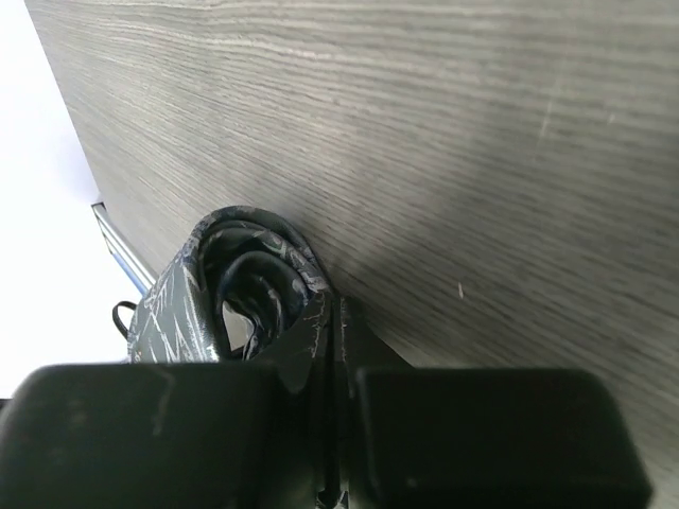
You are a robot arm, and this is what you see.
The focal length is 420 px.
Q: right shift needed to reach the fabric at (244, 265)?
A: no
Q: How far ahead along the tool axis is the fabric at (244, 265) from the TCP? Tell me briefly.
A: Along the tool axis, the fabric at (244, 265) sits beyond the tool tip by 0.3 inches.
